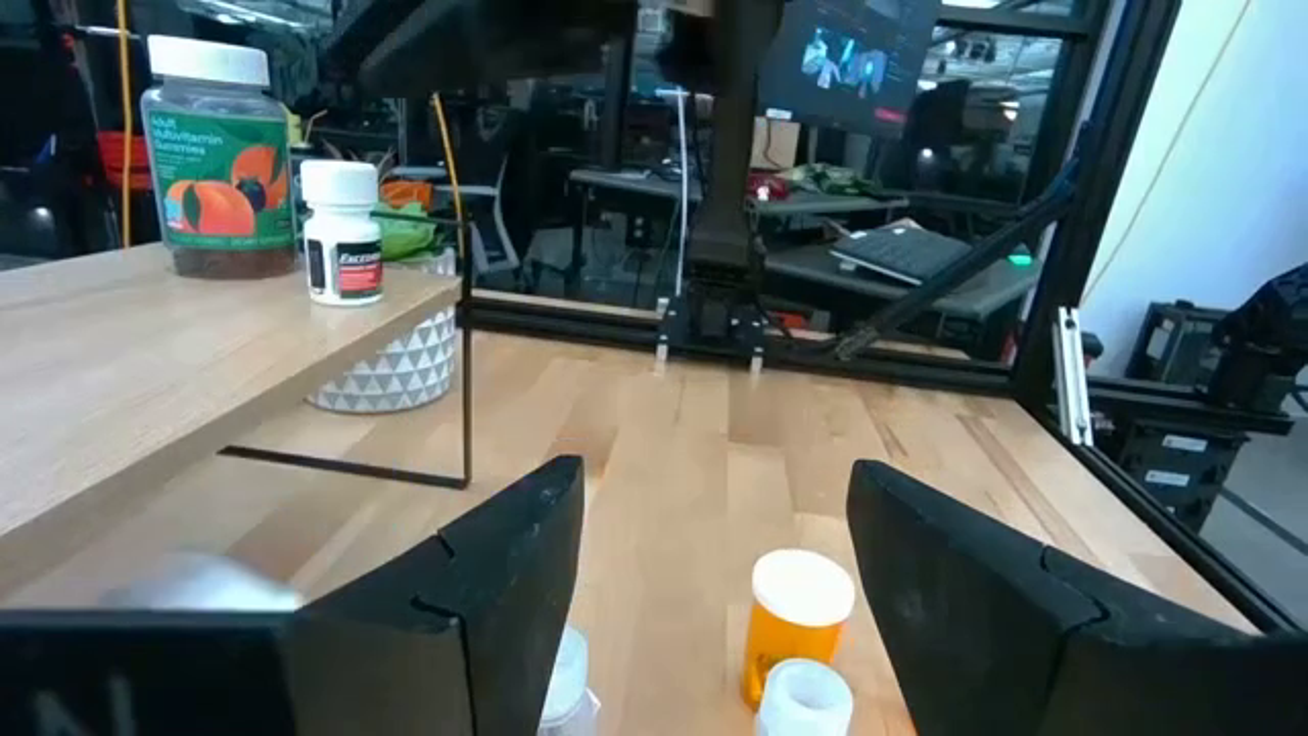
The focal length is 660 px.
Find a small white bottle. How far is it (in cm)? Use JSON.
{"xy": [342, 230], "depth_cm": 31.6}
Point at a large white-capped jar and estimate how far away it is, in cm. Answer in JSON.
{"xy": [215, 154], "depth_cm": 32.6}
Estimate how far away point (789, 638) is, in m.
0.282
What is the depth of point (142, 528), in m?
0.382
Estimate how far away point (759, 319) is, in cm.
77.3
